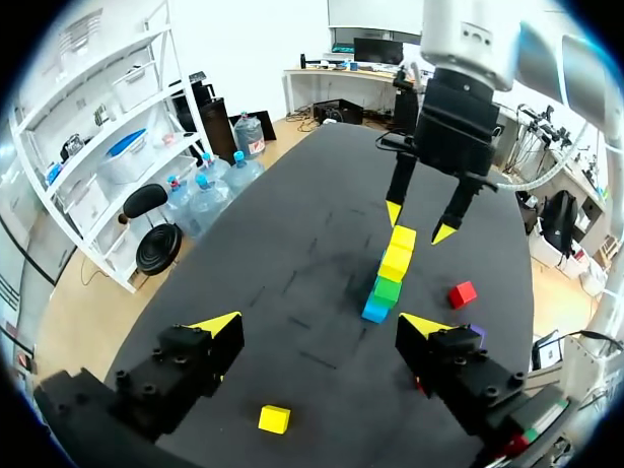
the point at [179, 271] further than 8 in from cam Answer: yes
For this photo, is the point at [405, 113] or the point at [220, 207] closer to the camera? Answer: the point at [220, 207]
What distance separates the point at [405, 113] from the point at [179, 271]? Answer: ~94.5 in
How far off is the point at [312, 113] from whoever took this picture? Answer: ~104.9 in
Say the depth of the point at [486, 153]. Answer: ~4.6 in
Depth to the point at [363, 354], please. Answer: ~9.6 in
What's the camera's distance to the point at [236, 259]? Answer: ~13.9 in
